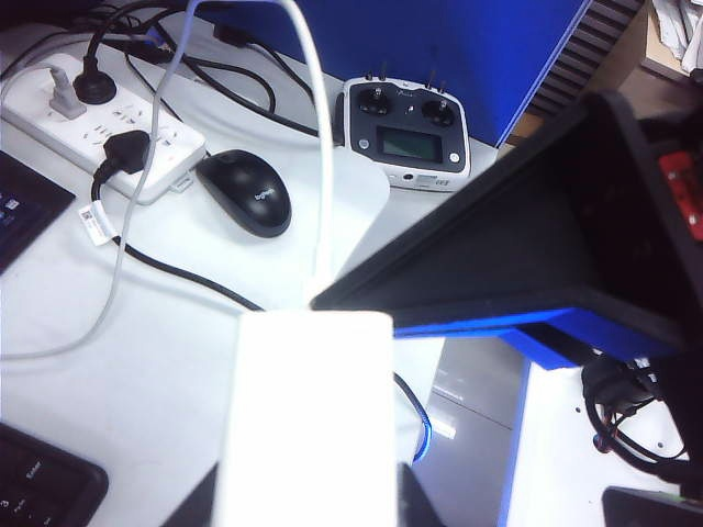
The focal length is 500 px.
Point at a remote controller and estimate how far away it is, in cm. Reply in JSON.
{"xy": [405, 131], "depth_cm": 63.5}
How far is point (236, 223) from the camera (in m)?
0.48
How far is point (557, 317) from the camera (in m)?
0.12
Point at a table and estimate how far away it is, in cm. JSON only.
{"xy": [66, 290], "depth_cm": 40.4}
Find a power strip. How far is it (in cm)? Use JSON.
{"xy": [104, 126], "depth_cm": 47.3}
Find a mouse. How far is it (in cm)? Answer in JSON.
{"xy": [243, 191], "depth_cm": 46.1}
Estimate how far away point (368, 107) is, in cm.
63.8
